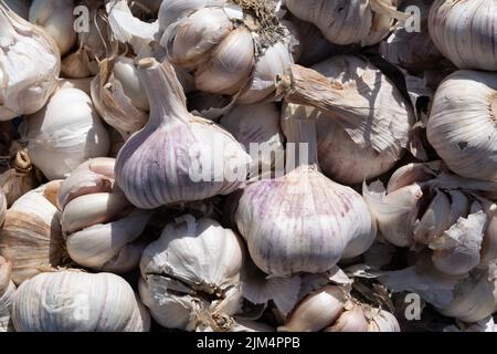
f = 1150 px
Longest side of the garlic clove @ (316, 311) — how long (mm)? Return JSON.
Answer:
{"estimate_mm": 29}
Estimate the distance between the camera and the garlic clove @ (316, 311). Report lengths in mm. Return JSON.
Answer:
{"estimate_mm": 433}
